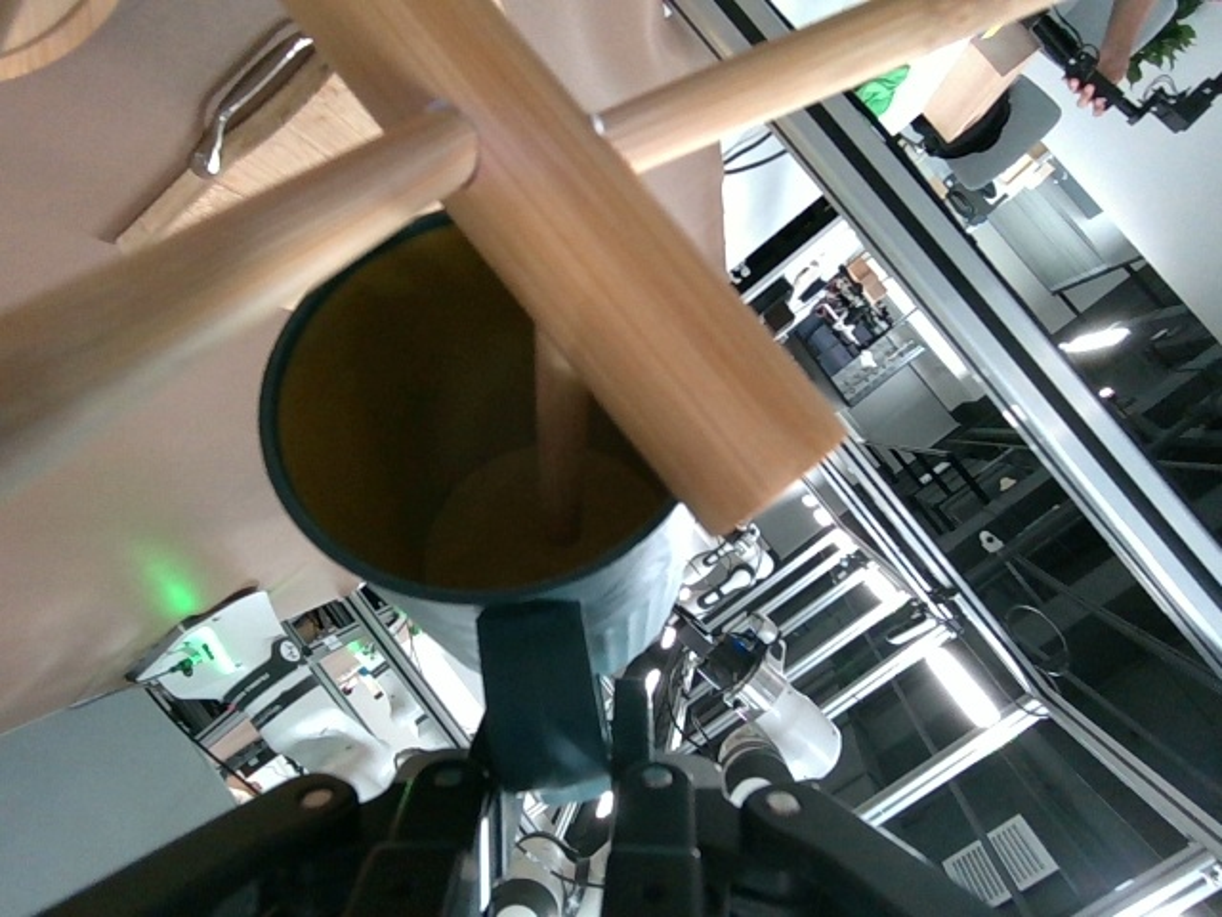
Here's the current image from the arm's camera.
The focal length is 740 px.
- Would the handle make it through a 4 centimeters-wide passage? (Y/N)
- Y
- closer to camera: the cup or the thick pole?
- the thick pole
